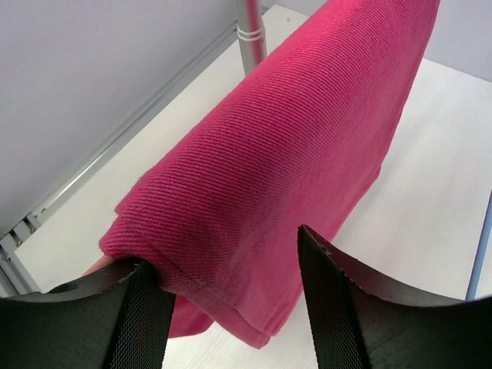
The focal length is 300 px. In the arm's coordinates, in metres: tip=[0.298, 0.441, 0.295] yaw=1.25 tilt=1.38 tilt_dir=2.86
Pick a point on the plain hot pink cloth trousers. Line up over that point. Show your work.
Plain hot pink cloth trousers: at (286, 155)
Spot straight below the gripper: (238, 228)
Offset right in the image ~ 0.026 m
Offset up in the image ~ 0.021 m
Image right, in the arm's axes = (cos(yaw), sin(yaw)) = (cos(1.25), sin(1.25)) = (0.315, 0.949)
Image up, in the arm's axes = (-sin(yaw), cos(yaw)) = (-0.949, 0.315)
Move = offset right * image right + offset up * image up = 0.026 * (0.315, 0.949) + 0.021 * (-0.949, 0.315) = (-0.012, 0.031) m
Goal = tip + move = (0.298, 0.441) + (-0.012, 0.031) = (0.286, 0.472) m
Distance to move = sqrt((-0.012)**2 + 0.031**2) = 0.033 m
Lined up before the move (within 0.02 m)? 0.033 >= 0.02, so no
